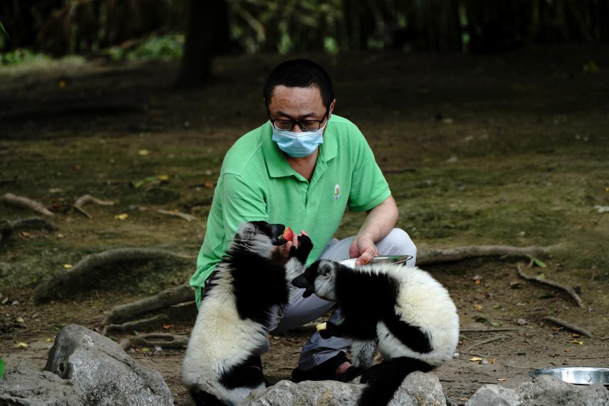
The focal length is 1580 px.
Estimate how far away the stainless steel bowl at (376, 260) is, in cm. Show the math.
Edges: (340, 262), (412, 259)
Actual size ≈ 35.4 cm
Apparent size = √((412 − 340)² + (262 − 259)²) = 72 px
Distance = focal length × actual size ÷ apparent size = 1580 × 35.4 ÷ 72 = 776.8 cm
